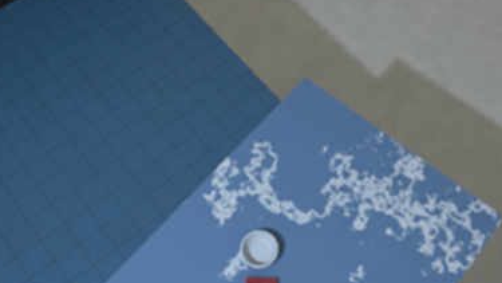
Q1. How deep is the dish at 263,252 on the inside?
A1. 2.4cm.

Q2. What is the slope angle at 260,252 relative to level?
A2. 0°.

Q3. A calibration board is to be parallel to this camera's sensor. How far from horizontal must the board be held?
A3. 27°.

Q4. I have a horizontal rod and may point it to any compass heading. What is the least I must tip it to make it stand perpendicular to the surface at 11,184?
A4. 90°.

